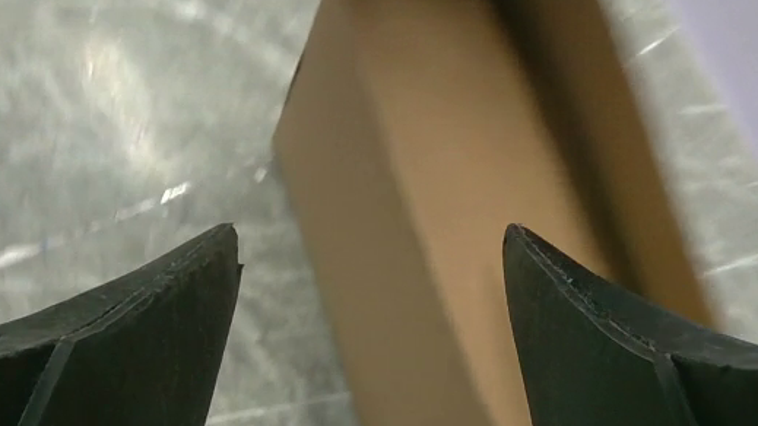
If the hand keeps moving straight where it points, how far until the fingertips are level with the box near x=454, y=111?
About 6.7 cm
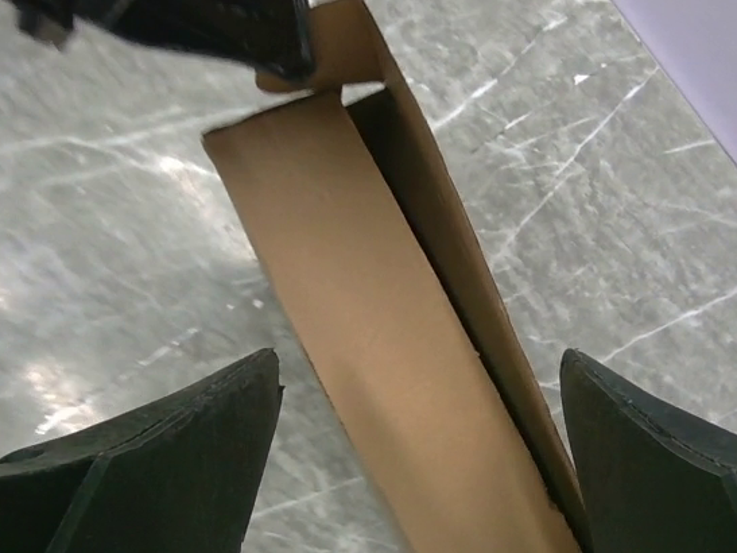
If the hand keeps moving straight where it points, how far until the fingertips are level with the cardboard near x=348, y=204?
About 8.4 cm
